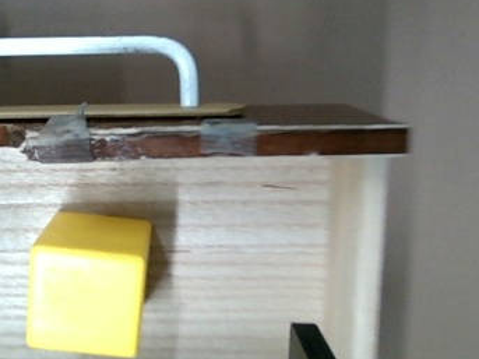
If you tore the picture into two strips with a vertical tear separating the block at pixel [87, 284] from the handle, which strip would the block at pixel [87, 284] be on, the right or left strip?

right

If the handle were pushed directly away from the centre of the photo, which way would it move in the image, left or right?

left

